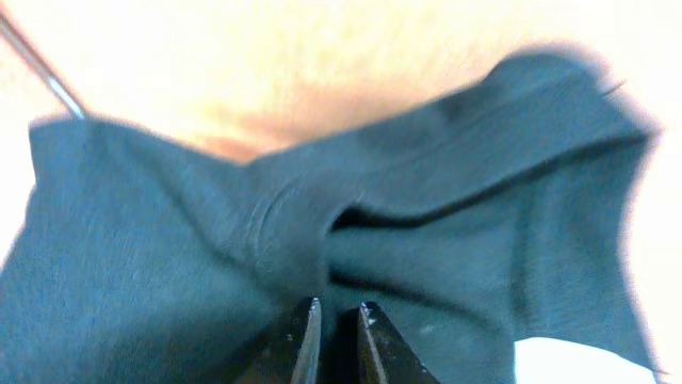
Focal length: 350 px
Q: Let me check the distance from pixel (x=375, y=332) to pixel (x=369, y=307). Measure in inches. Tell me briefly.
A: 0.5 in or so.
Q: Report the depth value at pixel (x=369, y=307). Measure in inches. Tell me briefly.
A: Its depth is about 3.4 in.
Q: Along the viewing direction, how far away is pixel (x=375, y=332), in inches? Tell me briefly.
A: Close to 2.8 in.
